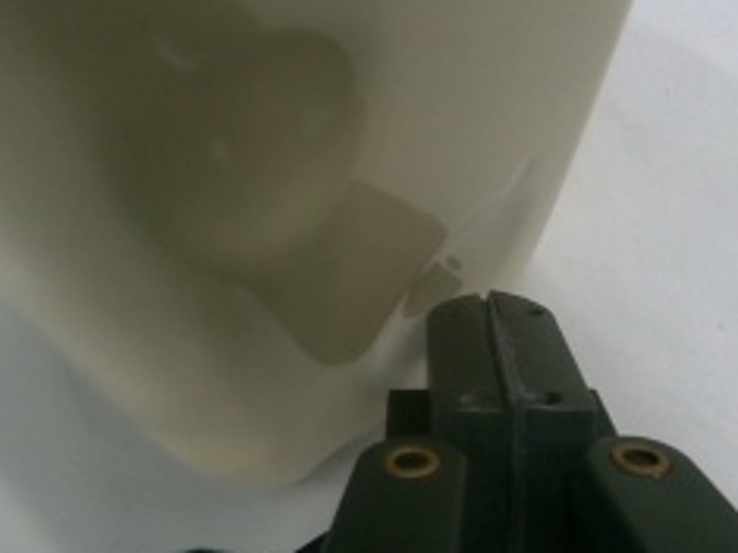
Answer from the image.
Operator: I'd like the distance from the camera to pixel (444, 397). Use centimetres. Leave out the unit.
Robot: 7.9
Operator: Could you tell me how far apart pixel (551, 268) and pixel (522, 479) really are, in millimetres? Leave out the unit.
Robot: 74
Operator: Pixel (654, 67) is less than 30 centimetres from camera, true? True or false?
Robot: true
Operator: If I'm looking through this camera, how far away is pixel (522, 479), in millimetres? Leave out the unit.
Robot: 74
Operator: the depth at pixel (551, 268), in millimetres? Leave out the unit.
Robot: 140
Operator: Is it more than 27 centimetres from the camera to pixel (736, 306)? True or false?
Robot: false
